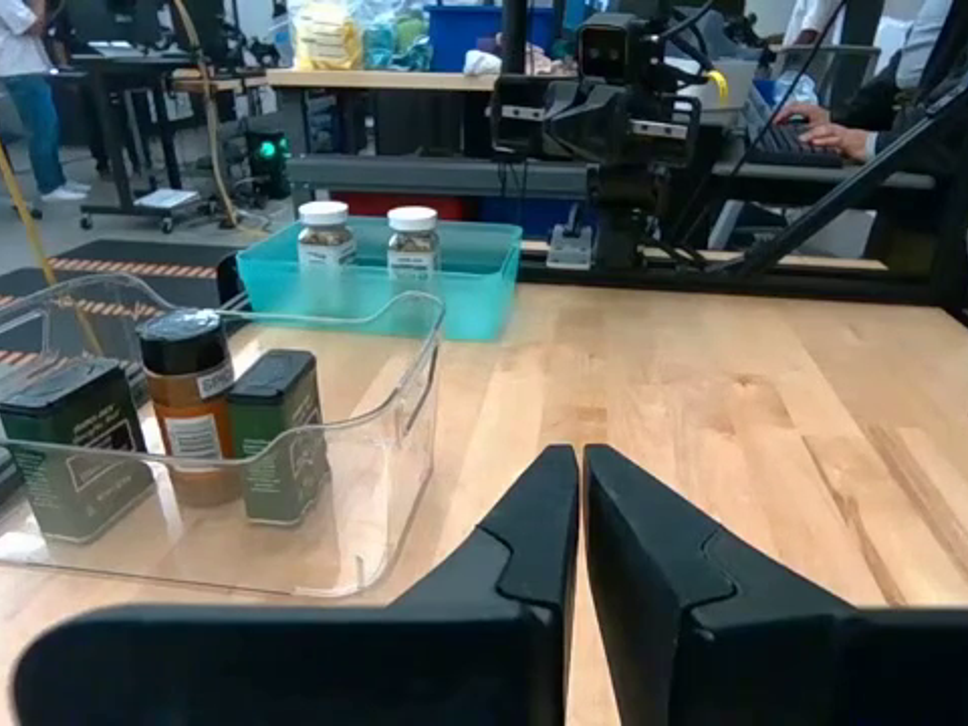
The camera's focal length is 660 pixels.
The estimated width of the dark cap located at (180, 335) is 4.1cm.
